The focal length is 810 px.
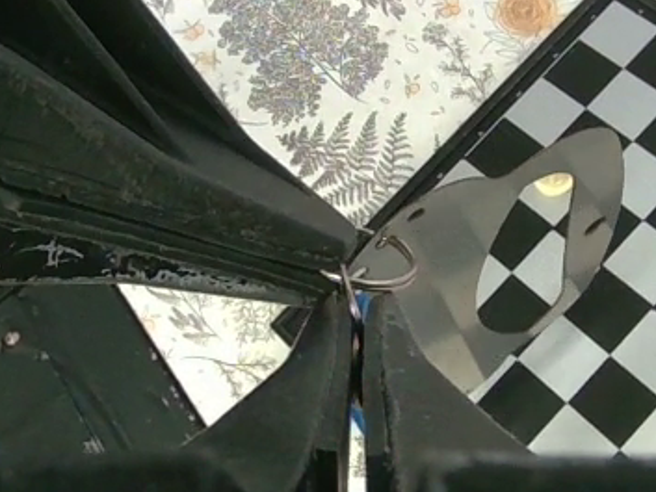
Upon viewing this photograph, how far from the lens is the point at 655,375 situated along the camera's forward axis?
426 mm

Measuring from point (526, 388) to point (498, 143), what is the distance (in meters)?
0.150

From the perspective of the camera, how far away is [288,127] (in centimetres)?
55.7

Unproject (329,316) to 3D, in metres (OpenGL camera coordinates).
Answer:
(0.000, -0.011, -0.128)

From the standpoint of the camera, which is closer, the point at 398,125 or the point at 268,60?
the point at 398,125

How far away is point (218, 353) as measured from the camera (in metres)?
0.519

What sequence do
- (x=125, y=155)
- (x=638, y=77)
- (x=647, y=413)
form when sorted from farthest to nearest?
(x=638, y=77)
(x=647, y=413)
(x=125, y=155)

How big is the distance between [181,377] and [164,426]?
0.031 m

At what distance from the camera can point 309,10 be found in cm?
58.3

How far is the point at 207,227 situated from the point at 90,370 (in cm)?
43.8

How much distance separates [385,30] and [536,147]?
14.8 cm

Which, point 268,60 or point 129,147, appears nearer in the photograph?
point 129,147

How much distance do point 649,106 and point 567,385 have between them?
17.5 centimetres

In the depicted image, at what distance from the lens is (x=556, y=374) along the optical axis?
1.445 feet

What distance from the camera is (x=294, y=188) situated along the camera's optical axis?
5.92 inches

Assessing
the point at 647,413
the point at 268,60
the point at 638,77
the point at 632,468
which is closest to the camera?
the point at 632,468

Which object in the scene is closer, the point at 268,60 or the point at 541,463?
the point at 541,463

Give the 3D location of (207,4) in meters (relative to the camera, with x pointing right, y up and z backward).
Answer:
(-0.092, 0.184, -0.609)

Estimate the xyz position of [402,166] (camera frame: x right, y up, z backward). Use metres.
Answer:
(0.049, 0.053, -0.526)

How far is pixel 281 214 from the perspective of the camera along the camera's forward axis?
0.136 metres

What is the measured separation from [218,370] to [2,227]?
16.16 inches

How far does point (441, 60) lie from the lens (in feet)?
1.778

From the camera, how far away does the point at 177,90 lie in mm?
153
